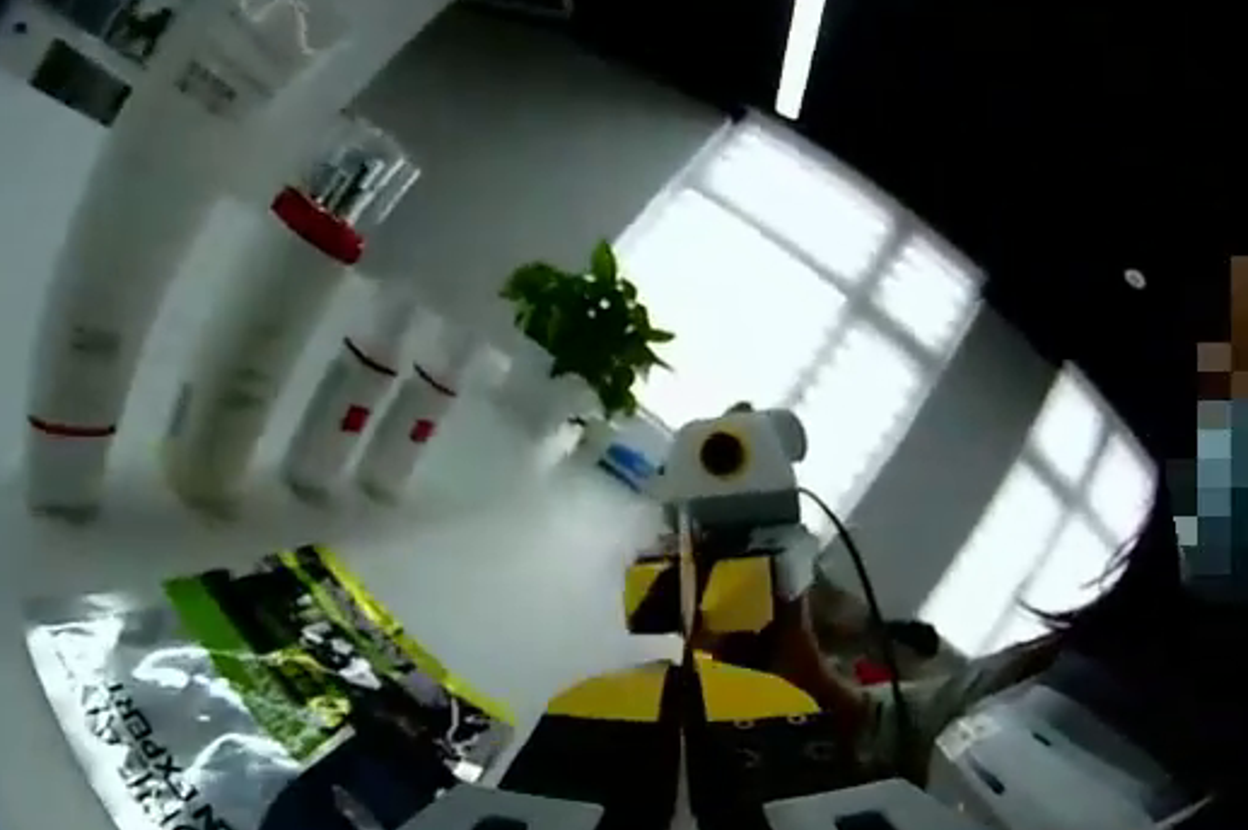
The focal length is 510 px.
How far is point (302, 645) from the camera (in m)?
0.132
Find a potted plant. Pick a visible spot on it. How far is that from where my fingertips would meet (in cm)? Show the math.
Where the fingertips would meet: at (661, 625), depth ≈ 12.4 cm
Potted plant: at (592, 336), depth ≈ 100.0 cm
Ahead = object depth - fingertip depth = 100.0 - 12.4 = 87.6 cm
Right of the fingertips ≈ -15.5 cm
Down from the fingertips ≈ -23.1 cm
Total distance = √(ahead² + right² + down²) = √(87.6² + (-15.5)² + (-23.1)²) = 91.9 cm
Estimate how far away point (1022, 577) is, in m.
2.334
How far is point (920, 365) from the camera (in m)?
2.490
